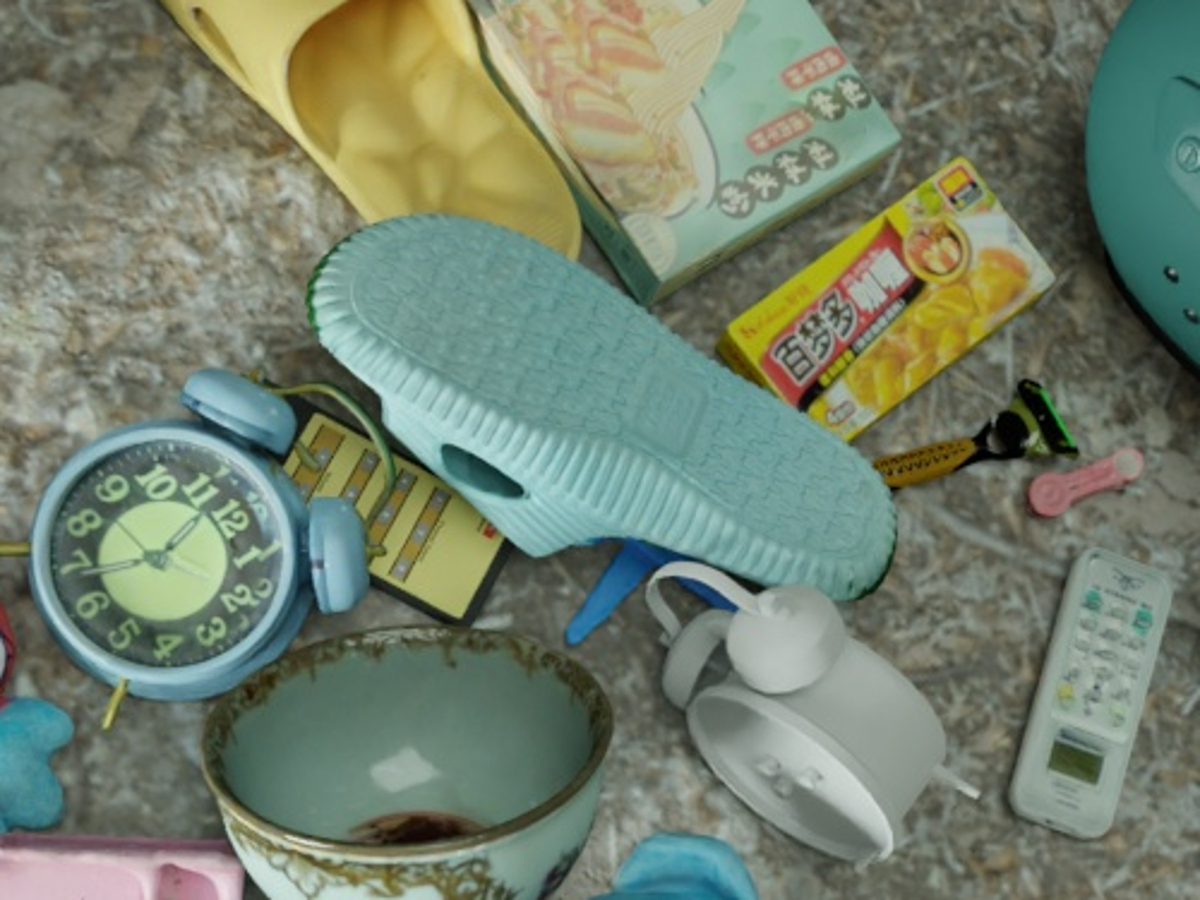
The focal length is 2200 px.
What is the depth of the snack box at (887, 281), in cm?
102.4
